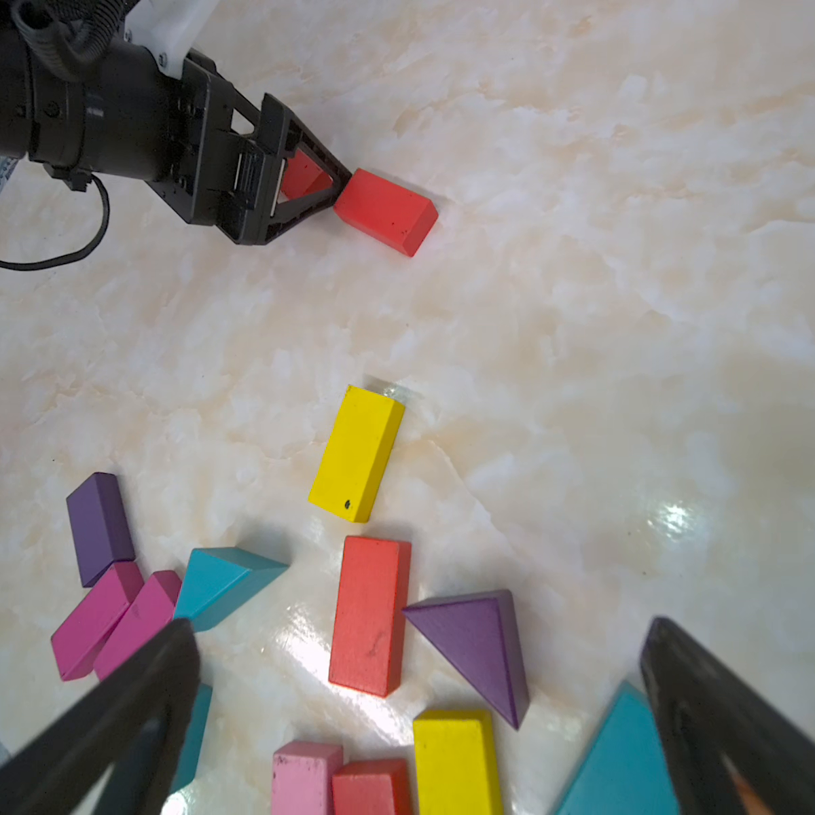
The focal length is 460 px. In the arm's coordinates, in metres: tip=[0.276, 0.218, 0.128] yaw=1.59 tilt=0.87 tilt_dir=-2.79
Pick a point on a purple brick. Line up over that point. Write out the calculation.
Purple brick: pixel (100, 526)
Going straight down, the gripper lands at: (507, 611)
Offset right in the picture: about -0.254 m
Offset up in the picture: about 0.035 m
Picture right, in the arm's axes = (cos(yaw), sin(yaw)) = (cos(1.59), sin(1.59)) = (-0.019, 1.000)
Picture up, in the arm's axes = (-sin(yaw), cos(yaw)) = (-1.000, -0.019)
Move = offset right * picture right + offset up * picture up = -0.254 * (-0.019, 1.000) + 0.035 * (-1.000, -0.019) = (-0.030, -0.255) m
Target = tip + move = (0.276, 0.218) + (-0.030, -0.255) = (0.246, -0.037) m
Distance to move = sqrt((-0.030)^2 + (-0.255)^2) = 0.257 m
Lined up to begin with (within 0.02 m)? 0.257 >= 0.02, so no
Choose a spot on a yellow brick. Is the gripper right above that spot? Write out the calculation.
Yellow brick: pixel (356, 455)
Going straight down, the gripper lands at: (507, 611)
Offset right in the picture: about -0.075 m
Offset up in the picture: about 0.064 m
Picture right, in the arm's axes = (cos(yaw), sin(yaw)) = (cos(1.59), sin(1.59)) = (-0.019, 1.000)
Picture up, in the arm's axes = (-sin(yaw), cos(yaw)) = (-1.000, -0.019)
Move = offset right * picture right + offset up * picture up = -0.075 * (-0.019, 1.000) + 0.064 * (-1.000, -0.019) = (-0.063, -0.076) m
Target = tip + move = (0.276, 0.218) + (-0.063, -0.076) = (0.213, 0.142) m
Distance to move = sqrt((-0.063)^2 + (-0.076)^2) = 0.099 m
Lined up (within 0.02 m)? 0.099 >= 0.02, so no
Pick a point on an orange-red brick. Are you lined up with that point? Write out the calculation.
Orange-red brick: pixel (369, 613)
Going straight down, the gripper lands at: (507, 611)
Offset right in the picture: about -0.065 m
Offset up in the picture: about -0.004 m
Picture right, in the arm's axes = (cos(yaw), sin(yaw)) = (cos(1.59), sin(1.59)) = (-0.019, 1.000)
Picture up, in the arm's axes = (-sin(yaw), cos(yaw)) = (-1.000, -0.019)
Move = offset right * picture right + offset up * picture up = -0.065 * (-0.019, 1.000) + (-0.004) * (-1.000, -0.019) = (0.005, -0.065) m
Target = tip + move = (0.276, 0.218) + (0.005, -0.065) = (0.281, 0.153) m
Distance to move = sqrt(0.005^2 + (-0.065)^2) = 0.065 m
Lined up (within 0.02 m)? 0.065 >= 0.02, so no
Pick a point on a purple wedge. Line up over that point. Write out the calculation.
Purple wedge: pixel (477, 649)
Going straight down, the gripper lands at: (507, 611)
Offset right in the picture: about -0.011 m
Offset up in the picture: about -0.013 m
Picture right, in the arm's axes = (cos(yaw), sin(yaw)) = (cos(1.59), sin(1.59)) = (-0.019, 1.000)
Picture up, in the arm's axes = (-sin(yaw), cos(yaw)) = (-1.000, -0.019)
Move = offset right * picture right + offset up * picture up = -0.011 * (-0.019, 1.000) + (-0.013) * (-1.000, -0.019) = (0.013, -0.011) m
Target = tip + move = (0.276, 0.218) + (0.013, -0.011) = (0.289, 0.207) m
Distance to move = sqrt(0.013^2 + (-0.011)^2) = 0.017 m
Lined up to begin with (within 0.02 m)? 0.017 < 0.02, so yes
